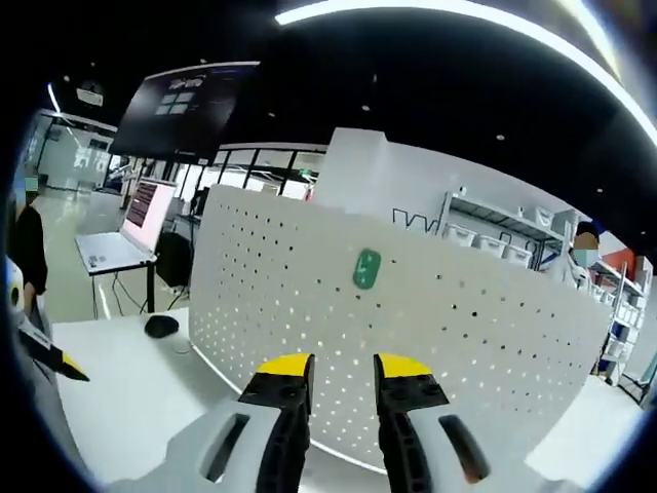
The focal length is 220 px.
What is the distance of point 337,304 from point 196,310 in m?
0.328

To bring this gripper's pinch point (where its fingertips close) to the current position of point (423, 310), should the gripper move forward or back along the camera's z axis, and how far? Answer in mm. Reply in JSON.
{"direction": "forward", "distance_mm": 83}

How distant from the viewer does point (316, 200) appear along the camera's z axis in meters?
2.922

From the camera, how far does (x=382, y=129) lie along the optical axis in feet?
8.763

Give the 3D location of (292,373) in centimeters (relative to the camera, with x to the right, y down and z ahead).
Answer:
(-2.1, 5.0, 7.9)

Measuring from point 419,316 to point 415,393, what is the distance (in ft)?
0.509

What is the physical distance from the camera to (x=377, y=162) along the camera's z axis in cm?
266.7

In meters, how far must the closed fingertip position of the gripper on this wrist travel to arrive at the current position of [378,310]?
0.106

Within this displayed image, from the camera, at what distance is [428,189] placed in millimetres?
2509

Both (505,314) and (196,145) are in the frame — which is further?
(196,145)

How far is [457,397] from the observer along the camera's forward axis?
186 millimetres

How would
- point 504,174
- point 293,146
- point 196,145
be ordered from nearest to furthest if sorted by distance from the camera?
1. point 196,145
2. point 504,174
3. point 293,146

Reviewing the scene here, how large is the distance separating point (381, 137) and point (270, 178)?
240.9 cm

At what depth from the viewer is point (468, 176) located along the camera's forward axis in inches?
91.13

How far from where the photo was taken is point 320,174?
2.926m

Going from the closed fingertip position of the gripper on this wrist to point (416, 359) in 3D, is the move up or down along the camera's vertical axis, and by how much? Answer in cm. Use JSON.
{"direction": "down", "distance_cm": 6.4}

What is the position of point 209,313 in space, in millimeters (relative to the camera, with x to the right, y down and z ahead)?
(-253, 118, 349)

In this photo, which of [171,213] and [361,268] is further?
[171,213]

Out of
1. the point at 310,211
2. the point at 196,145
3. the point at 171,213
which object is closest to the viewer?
the point at 310,211

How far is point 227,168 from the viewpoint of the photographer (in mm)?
4472

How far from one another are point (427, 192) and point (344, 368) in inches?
105.07

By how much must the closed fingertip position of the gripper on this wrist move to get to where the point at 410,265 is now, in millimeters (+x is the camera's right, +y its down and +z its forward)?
(59, -42, 90)

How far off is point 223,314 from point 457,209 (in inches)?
100.43

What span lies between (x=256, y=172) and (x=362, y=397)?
15.615 ft

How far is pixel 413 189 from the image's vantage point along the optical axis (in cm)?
257.6

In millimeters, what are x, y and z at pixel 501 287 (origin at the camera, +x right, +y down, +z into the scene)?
(164, 36, 178)

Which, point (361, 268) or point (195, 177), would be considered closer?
point (361, 268)
